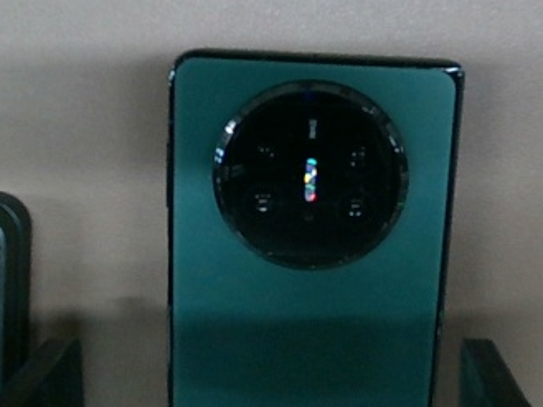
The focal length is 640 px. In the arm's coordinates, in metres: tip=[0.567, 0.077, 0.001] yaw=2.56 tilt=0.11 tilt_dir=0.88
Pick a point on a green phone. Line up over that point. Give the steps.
Green phone: pixel (312, 271)
Spot straight below the gripper: (272, 354)
Error right in the image ≈ 0.011 m
Error up in the image ≈ 0.024 m
Image right, in the arm's axes = (cos(yaw), sin(yaw)) = (cos(2.56), sin(2.56)) = (-0.836, 0.549)
Image up, in the arm's axes = (-sin(yaw), cos(yaw)) = (-0.549, -0.836)
Move = error right × image right + error up × image up = 0.011 × (-0.836, 0.549) + 0.024 × (-0.549, -0.836) = (-0.022, -0.014) m
Goal = tip + move = (0.567, 0.077) + (-0.022, -0.014) = (0.545, 0.063) m
Length of the move = √((-0.022)² + (-0.014)²) = 0.026 m
Lined up before the move (within 0.02 m)? 0.026 ≥ 0.02, so no
